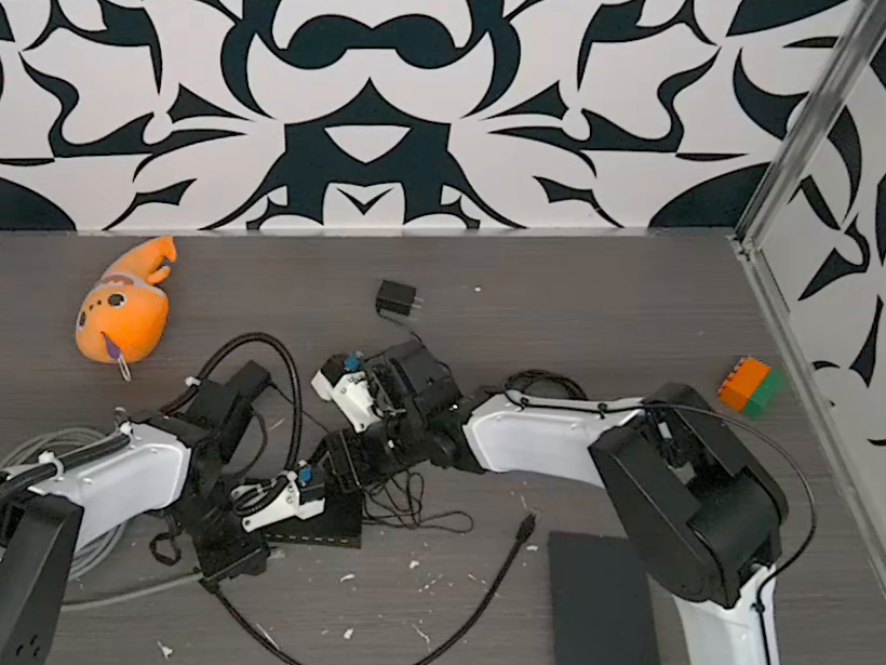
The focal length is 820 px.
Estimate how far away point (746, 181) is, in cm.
121.9
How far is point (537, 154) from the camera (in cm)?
119.2
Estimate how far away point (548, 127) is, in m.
1.148
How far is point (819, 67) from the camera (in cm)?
108.8
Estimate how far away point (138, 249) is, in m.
1.161
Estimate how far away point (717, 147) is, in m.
1.163
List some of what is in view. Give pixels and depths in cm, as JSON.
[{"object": "orange and green toy brick", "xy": [752, 386], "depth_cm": 104.2}, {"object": "orange plush toy", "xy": [124, 318], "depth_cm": 103.3}, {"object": "black flat rectangular box", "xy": [604, 633], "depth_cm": 85.8}]
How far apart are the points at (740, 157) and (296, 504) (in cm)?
84.4
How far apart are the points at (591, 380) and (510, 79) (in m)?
0.415
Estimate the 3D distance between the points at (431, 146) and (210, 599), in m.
0.680
